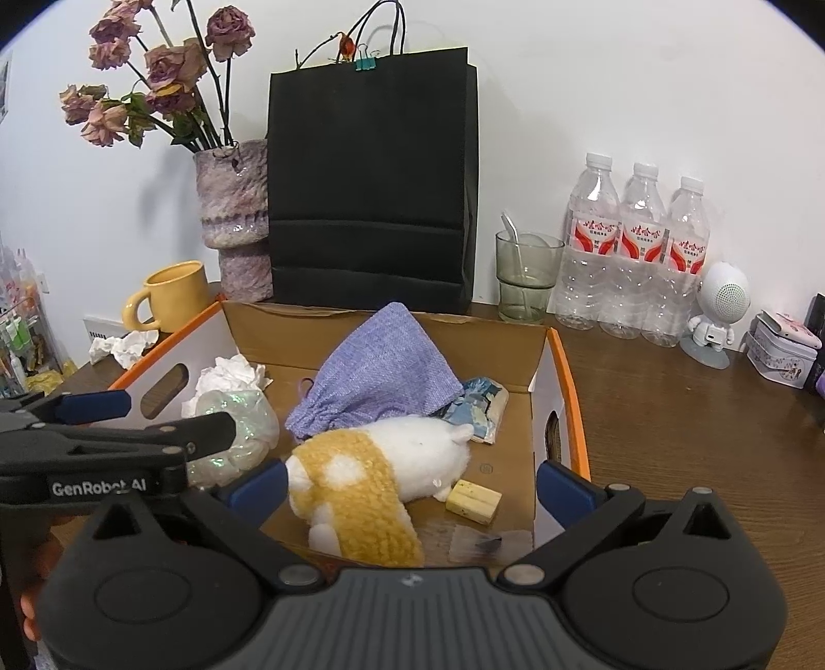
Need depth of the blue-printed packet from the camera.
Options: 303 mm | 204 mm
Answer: 303 mm
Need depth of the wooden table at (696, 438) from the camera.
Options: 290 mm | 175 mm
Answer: 290 mm
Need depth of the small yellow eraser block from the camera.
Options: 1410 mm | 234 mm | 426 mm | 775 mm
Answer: 234 mm
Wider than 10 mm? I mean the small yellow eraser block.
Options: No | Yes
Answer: Yes
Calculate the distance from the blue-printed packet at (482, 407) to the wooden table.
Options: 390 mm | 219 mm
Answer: 219 mm
